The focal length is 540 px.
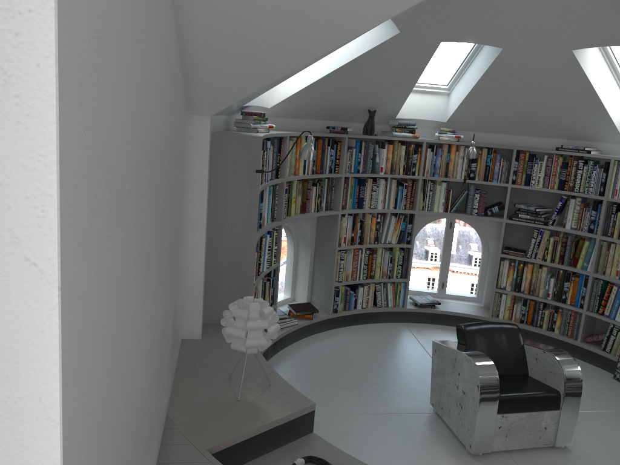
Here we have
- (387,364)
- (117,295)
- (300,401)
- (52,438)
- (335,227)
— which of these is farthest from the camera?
(335,227)

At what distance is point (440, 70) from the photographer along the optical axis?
711 inches

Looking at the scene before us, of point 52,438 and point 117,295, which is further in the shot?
point 117,295

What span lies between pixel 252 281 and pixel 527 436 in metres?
2.22

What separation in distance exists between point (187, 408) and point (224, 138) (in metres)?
1.74

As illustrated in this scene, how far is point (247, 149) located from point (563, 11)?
2.69 m

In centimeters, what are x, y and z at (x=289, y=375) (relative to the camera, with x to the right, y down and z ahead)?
(-18, 138, 464)

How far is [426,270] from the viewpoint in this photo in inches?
1259

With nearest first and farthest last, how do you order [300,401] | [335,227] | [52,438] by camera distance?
[52,438] → [300,401] → [335,227]

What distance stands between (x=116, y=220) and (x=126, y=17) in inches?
18.0

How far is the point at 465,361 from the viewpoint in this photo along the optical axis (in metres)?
3.79

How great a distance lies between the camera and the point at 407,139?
5.61m

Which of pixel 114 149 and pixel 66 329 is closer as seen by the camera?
pixel 66 329

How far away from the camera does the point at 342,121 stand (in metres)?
5.64

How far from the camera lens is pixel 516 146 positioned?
5797 mm

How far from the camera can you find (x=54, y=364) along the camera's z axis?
0.83 meters

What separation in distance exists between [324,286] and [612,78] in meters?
3.38

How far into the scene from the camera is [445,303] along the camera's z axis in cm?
627

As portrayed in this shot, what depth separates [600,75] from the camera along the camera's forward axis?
4.79m

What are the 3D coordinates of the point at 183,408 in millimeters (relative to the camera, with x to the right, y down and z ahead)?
(-656, 993, 2777)

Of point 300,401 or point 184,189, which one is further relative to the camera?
point 184,189

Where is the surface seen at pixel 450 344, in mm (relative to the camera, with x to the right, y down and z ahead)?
(1074, 984, 4113)

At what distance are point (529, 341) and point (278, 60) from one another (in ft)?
10.3
